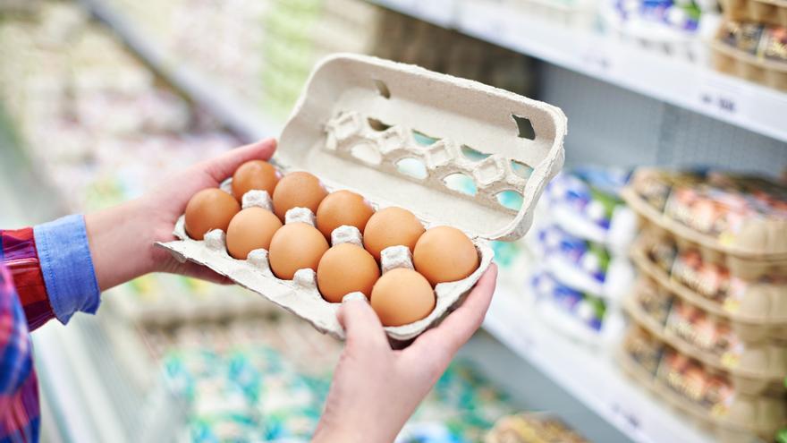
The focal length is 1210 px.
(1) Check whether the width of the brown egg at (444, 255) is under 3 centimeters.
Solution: No
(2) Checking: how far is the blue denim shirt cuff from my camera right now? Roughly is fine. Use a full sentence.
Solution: The blue denim shirt cuff lies at roughly 95 centimeters from the camera.
